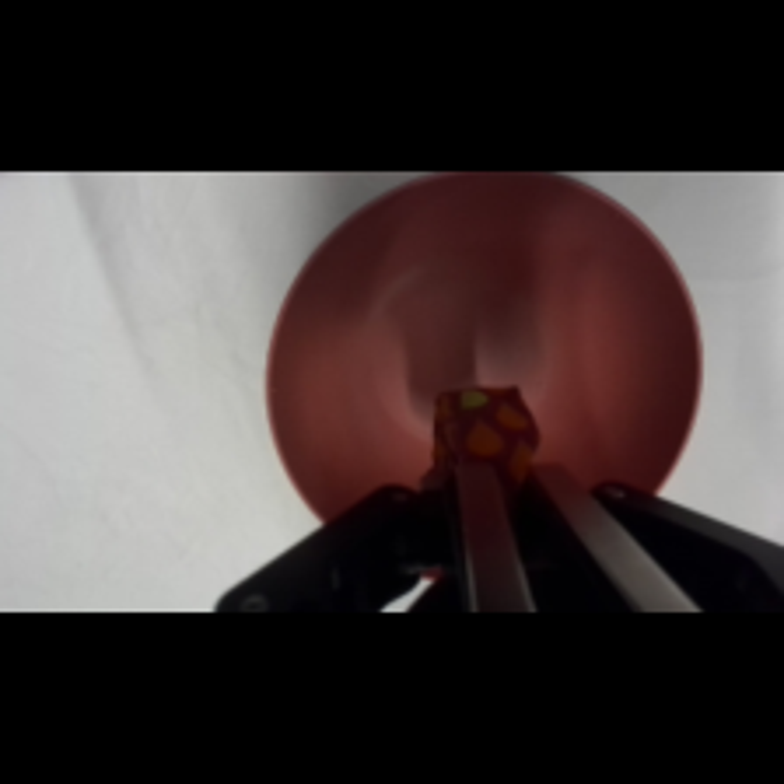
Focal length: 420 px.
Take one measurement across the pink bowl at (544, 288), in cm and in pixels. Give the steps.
Real size: about 16.3 cm
Edge pixels: (269, 357), (694, 321)
Size in pixels = sqrt((694 - 269)^2 + (357 - 321)^2) = 427 px
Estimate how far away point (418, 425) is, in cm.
23.2
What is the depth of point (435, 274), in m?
0.209
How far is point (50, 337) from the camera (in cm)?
22.9
